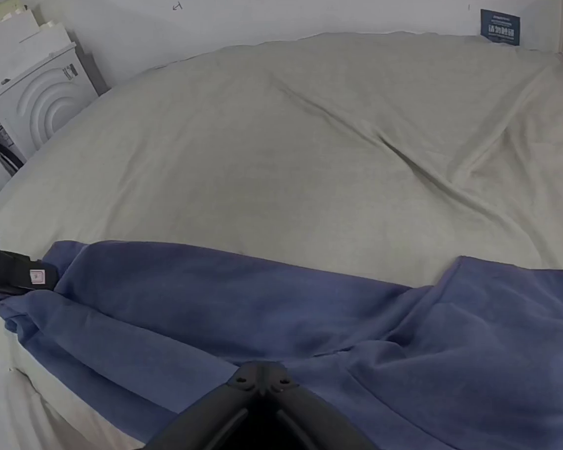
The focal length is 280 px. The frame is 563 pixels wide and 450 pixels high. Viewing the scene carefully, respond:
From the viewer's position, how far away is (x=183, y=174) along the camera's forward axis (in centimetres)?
35.8

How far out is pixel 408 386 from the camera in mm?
135

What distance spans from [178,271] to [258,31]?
110.8cm

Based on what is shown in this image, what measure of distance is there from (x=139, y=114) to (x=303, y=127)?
47.5cm

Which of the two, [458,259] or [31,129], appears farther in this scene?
[31,129]

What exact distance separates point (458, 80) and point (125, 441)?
686 mm

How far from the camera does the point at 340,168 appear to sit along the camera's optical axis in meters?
0.299

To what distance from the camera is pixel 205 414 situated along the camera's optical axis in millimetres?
64

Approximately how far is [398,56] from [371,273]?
58.8cm

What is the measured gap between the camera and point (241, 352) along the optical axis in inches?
7.24

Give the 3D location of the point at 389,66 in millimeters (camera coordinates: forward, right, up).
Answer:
(496, 224, 327)

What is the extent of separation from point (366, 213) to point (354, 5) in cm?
99.8

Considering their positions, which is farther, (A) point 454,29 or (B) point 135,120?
(A) point 454,29

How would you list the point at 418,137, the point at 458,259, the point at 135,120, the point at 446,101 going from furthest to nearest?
the point at 135,120, the point at 446,101, the point at 418,137, the point at 458,259

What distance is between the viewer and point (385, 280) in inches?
8.13

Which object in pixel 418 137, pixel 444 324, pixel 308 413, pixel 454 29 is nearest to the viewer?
pixel 308 413

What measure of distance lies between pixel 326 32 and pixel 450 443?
3.707 ft

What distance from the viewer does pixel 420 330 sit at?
0.163 meters

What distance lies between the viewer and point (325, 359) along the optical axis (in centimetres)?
16.5

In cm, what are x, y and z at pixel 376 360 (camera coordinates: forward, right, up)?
(15.3, 6.0, -8.2)

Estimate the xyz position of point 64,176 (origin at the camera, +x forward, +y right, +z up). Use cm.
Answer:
(49.5, -47.7, 11.6)

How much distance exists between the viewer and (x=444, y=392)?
0.414ft

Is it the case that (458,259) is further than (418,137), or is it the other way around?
(418,137)
